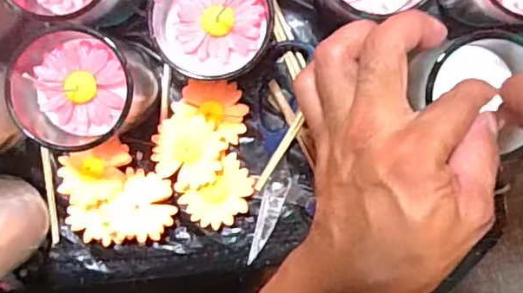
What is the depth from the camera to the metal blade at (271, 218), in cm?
39.9
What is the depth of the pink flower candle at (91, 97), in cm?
34.7
